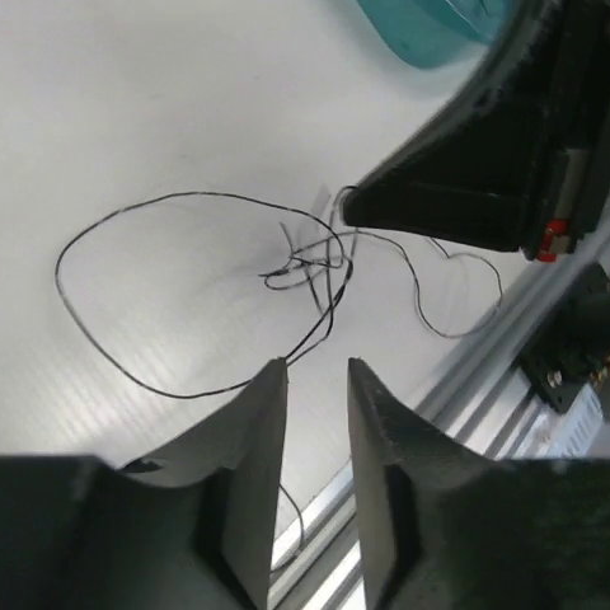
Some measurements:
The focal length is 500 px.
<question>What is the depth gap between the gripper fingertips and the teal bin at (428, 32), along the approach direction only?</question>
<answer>approx. 37.4cm</answer>
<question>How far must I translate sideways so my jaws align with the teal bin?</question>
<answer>right: 9.4cm</answer>
